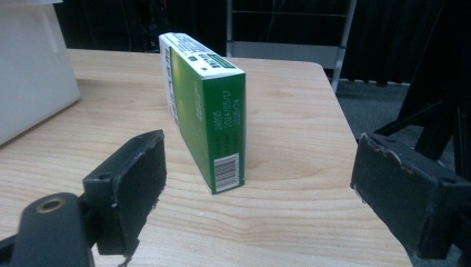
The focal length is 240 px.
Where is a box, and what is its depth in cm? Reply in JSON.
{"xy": [204, 80], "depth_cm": 13.7}
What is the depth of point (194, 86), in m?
0.15
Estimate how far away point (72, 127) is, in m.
0.27
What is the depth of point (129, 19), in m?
1.59
